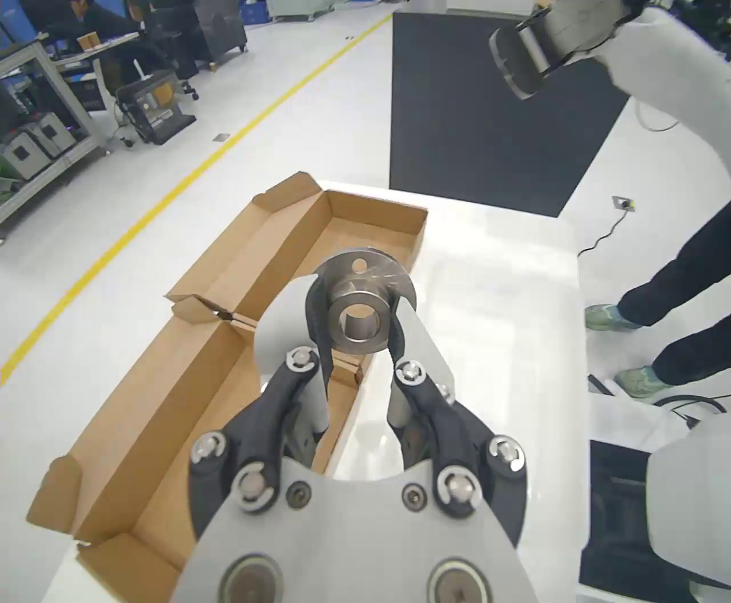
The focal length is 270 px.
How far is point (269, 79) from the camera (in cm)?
289.3
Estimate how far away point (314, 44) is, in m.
3.47
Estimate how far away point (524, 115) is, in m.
0.85
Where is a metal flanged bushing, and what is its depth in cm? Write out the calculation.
Position in the image: (364, 281)
Endpoints: (358, 248), (380, 349)
Span in the image = sqrt((380 - 358)^2 + (349 - 248)^2) = 103 px
True span: about 4.8 cm
Distance from the camera = focal length * true span / span in the image = 270 * 4.8 / 103 = 12.6 cm
